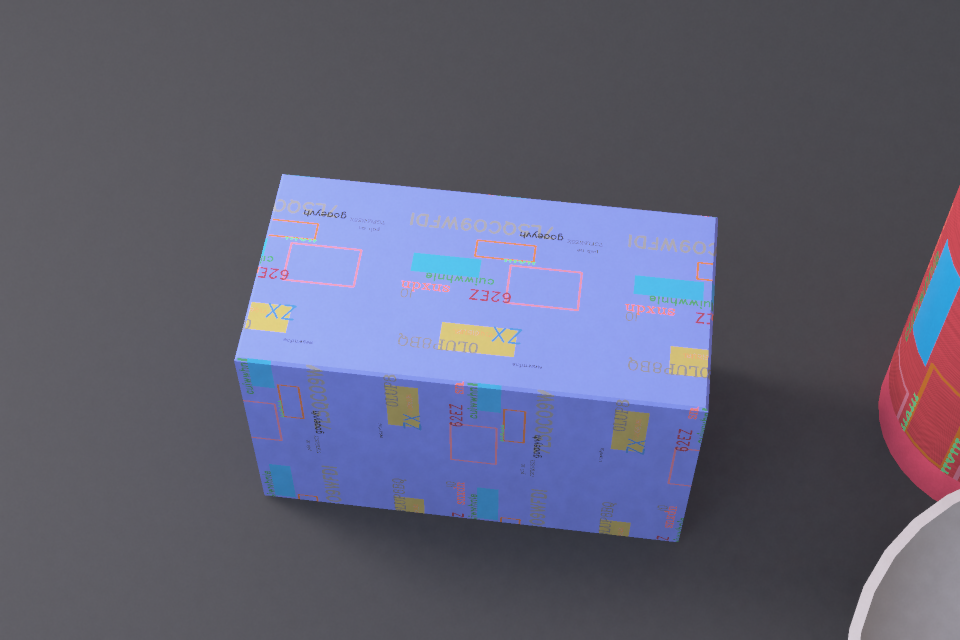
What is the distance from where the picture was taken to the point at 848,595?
447mm

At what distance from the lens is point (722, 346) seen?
495 millimetres

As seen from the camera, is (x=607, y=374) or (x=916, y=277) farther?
(x=916, y=277)

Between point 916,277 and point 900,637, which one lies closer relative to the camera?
point 900,637

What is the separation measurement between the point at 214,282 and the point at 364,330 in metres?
0.114

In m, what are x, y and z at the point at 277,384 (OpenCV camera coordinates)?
(-0.053, 0.017, 0.412)

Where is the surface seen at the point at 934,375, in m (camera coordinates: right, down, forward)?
(0.124, 0.015, 0.432)

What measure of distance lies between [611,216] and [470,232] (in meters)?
0.039

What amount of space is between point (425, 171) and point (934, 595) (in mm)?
217

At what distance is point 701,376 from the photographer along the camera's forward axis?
40.2 centimetres

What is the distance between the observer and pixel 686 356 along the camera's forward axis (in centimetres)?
40.5

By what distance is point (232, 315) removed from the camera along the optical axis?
501 mm

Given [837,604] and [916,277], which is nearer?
[837,604]

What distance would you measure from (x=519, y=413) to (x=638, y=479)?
0.140 ft

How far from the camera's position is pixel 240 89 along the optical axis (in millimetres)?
556

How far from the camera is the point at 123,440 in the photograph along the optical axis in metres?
0.475

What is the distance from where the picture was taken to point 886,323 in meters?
0.500
